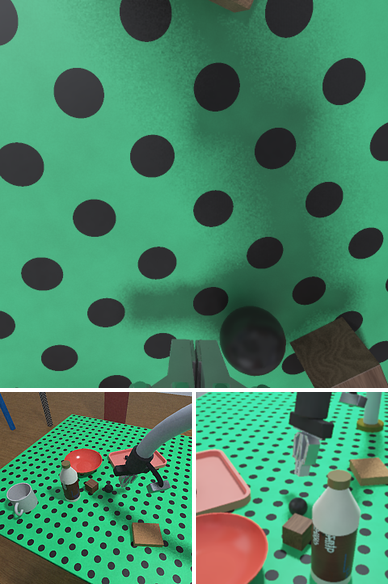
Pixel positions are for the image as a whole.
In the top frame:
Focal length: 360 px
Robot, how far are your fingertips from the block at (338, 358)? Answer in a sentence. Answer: I'd put it at 0.120 m.
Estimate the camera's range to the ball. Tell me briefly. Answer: 0.202 m from the camera.
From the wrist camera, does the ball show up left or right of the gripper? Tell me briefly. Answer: Right, no doubt.
